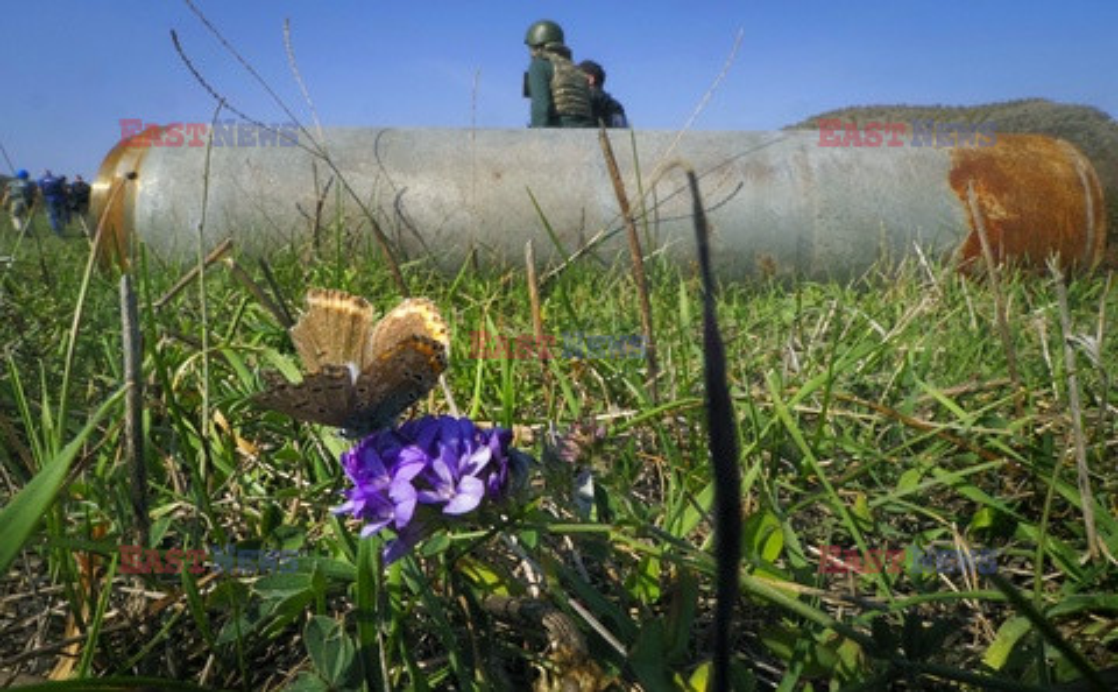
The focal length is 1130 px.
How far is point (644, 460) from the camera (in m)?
0.190
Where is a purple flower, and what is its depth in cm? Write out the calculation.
Location: (425, 476)
Edge pixels: (336, 509), (511, 441)
Size in the image = sqrt((511 - 336)^2 + (509 - 441)^2) = 188 px
Actual size ≈ 2.4 cm
Distance from the camera = focal length * actual size / size in the image = 1130 * 2.4 / 188 = 14.4 cm
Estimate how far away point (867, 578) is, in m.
0.169
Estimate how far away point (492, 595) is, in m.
0.159
